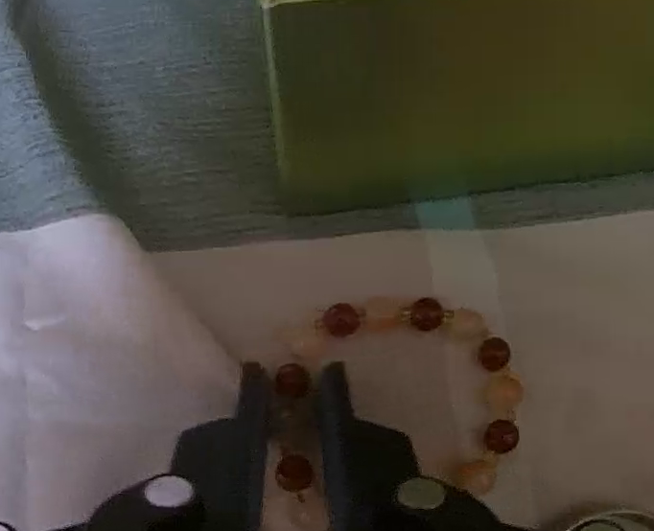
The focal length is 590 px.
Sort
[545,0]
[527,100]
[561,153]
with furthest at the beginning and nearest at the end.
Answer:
1. [561,153]
2. [527,100]
3. [545,0]

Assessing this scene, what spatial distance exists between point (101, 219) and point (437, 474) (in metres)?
0.098

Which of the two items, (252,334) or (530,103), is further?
(252,334)

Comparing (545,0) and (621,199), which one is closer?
(545,0)

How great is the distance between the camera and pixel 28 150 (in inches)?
5.54

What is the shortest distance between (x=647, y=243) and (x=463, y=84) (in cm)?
7.9

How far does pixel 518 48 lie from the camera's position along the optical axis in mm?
95

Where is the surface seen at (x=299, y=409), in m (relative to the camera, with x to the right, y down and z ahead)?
(-0.006, 0.032, 0.128)

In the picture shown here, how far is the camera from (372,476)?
87mm

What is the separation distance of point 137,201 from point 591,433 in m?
0.127

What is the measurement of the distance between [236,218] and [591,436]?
102 millimetres

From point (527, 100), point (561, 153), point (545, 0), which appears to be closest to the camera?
point (545, 0)

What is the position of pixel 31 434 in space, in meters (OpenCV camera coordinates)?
(-0.070, 0.041, 0.124)

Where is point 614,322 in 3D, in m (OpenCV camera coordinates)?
(0.073, 0.015, 0.137)

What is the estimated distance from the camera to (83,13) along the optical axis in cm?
17.4

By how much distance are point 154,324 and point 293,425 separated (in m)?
0.039

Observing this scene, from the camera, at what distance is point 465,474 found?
123 mm

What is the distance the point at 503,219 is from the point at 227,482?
0.320 feet

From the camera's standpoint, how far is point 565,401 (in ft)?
0.425

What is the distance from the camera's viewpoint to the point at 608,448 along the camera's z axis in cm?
12.5

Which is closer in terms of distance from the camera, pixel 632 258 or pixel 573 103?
pixel 573 103

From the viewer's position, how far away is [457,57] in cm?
9.6

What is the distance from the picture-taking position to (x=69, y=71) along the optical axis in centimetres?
16.5
